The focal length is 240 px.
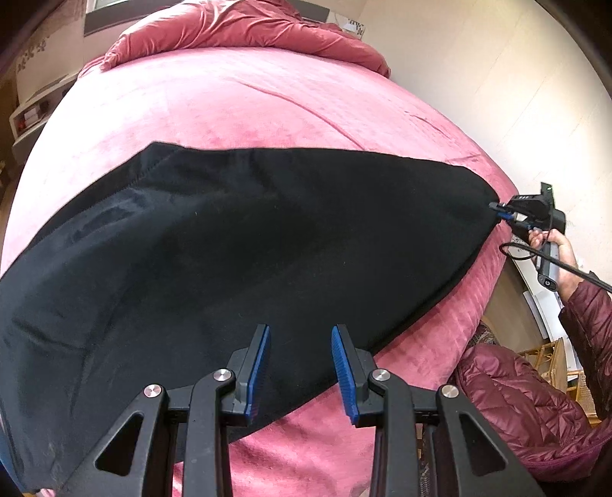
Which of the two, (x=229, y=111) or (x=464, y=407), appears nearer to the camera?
(x=464, y=407)

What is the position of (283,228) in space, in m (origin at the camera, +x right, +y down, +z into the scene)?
(-0.014, -0.030, 0.194)

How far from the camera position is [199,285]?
0.151m

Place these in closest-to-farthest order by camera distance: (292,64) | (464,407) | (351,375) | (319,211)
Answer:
(464,407)
(351,375)
(319,211)
(292,64)

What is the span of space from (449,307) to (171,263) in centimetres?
28.2

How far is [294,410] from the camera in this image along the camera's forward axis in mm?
138

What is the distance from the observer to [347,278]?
0.188 m

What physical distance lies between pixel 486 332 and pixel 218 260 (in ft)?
1.183

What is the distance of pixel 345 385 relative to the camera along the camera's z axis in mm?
79

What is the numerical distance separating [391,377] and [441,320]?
7.63 inches

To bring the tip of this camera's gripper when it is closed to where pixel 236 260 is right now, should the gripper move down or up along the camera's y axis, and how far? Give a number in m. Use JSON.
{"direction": "up", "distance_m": 0.038}

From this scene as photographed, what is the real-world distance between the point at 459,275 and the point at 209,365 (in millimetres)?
279

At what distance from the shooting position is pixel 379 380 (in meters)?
0.071

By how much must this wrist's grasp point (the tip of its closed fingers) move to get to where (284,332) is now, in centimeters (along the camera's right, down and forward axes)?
(-1.0, 1.0, 2.3)

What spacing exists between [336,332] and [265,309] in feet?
0.206

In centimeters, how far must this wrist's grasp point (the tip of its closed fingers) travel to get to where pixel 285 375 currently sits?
3.9

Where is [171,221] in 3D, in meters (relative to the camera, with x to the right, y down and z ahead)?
(-0.102, -0.034, 0.165)

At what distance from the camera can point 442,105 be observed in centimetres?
123.5

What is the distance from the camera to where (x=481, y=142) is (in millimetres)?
1158

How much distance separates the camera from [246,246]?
176 millimetres

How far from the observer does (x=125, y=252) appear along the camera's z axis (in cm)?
14.3

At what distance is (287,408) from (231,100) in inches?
16.53

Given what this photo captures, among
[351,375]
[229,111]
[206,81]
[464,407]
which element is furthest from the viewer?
[206,81]

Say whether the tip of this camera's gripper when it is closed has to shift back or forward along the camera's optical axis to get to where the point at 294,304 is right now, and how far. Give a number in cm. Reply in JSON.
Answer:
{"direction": "forward", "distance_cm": 3.4}

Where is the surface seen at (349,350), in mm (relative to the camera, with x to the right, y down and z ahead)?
(20, 36, 93)

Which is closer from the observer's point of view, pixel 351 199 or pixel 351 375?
pixel 351 375

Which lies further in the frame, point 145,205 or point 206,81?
point 206,81
